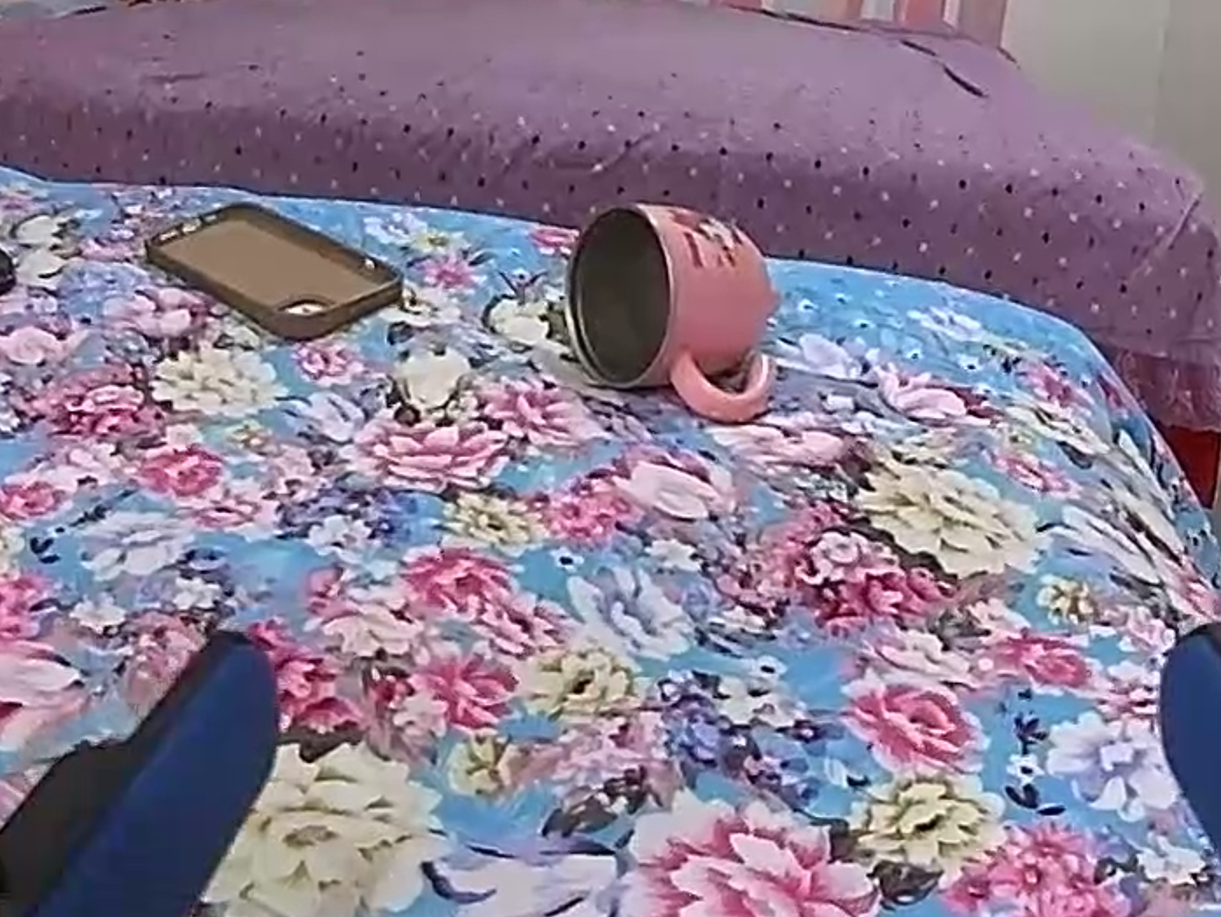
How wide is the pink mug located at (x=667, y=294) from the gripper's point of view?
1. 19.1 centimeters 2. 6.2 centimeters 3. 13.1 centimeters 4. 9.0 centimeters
4
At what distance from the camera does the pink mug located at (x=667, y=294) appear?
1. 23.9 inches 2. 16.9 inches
2
